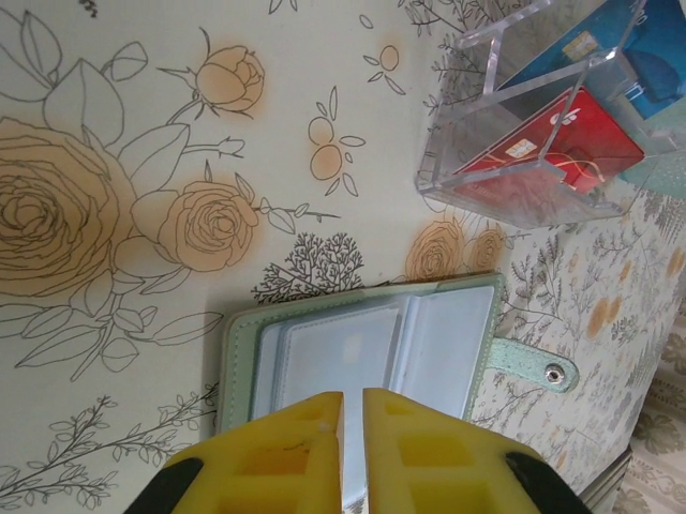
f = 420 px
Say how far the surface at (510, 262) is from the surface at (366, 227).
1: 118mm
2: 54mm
1
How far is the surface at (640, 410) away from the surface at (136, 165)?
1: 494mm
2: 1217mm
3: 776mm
3
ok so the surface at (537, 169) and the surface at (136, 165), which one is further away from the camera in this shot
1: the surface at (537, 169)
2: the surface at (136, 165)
1
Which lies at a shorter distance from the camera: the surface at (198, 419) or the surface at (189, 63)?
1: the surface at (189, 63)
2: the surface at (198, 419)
1
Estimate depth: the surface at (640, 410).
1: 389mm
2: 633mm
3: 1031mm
2
